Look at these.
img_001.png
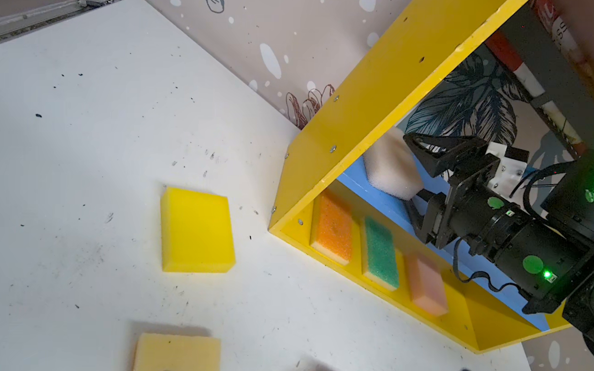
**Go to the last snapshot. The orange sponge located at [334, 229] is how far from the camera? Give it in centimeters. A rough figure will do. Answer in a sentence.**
The camera is 47 cm from the orange sponge located at [334, 229].

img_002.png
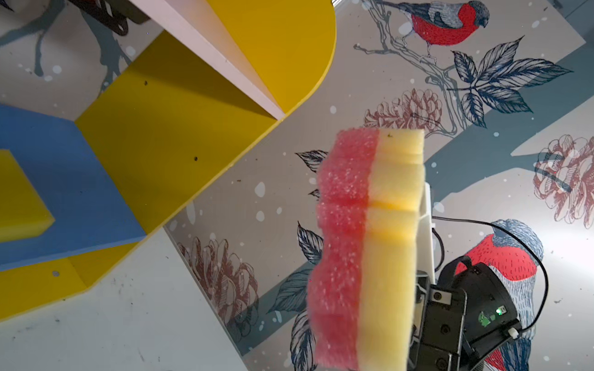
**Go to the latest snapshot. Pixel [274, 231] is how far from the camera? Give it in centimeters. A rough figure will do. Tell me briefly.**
Around 75 cm.

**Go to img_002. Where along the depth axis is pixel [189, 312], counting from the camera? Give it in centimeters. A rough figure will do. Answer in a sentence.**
The depth is 64 cm.

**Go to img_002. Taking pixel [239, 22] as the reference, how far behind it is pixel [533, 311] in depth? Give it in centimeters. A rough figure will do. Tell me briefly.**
By about 15 cm.

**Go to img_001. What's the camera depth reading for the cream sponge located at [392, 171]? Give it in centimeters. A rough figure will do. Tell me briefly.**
38 cm, roughly.

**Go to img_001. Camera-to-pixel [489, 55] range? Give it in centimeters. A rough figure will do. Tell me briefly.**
Approximately 56 cm.

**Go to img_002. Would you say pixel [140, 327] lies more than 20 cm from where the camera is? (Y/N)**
Y

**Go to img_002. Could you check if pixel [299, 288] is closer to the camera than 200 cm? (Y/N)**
Y

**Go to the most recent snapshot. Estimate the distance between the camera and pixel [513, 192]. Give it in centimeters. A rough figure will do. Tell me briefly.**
Depth: 61 cm.

